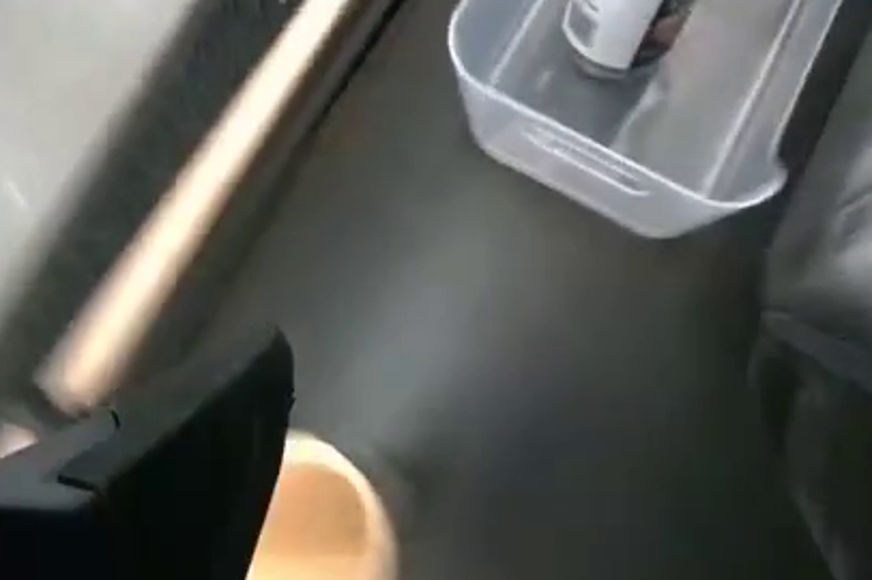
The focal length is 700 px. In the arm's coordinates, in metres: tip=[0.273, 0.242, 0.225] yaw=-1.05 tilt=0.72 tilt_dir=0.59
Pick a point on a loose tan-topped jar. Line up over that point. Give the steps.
Loose tan-topped jar: pixel (327, 527)
Where the gripper would land: (513, 447)
Gap right in the picture ≈ -0.059 m
Gap up in the picture ≈ -0.029 m
Picture right, in the arm's axes = (cos(yaw), sin(yaw)) = (cos(-1.05), sin(-1.05)) = (0.498, -0.867)
Picture up, in the arm's axes = (-sin(yaw), cos(yaw)) = (0.867, 0.498)
Move = gap right · picture right + gap up · picture up = -0.059 · (0.498, -0.867) + (-0.029) · (0.867, 0.498) = (-0.055, 0.037) m
Goal = tip + move = (0.273, 0.242) + (-0.055, 0.037) = (0.218, 0.279) m
Length of the move = √((-0.055)² + 0.037²) = 0.066 m
Lined up already (within 0.02 m)? 0.066 ≥ 0.02, so no
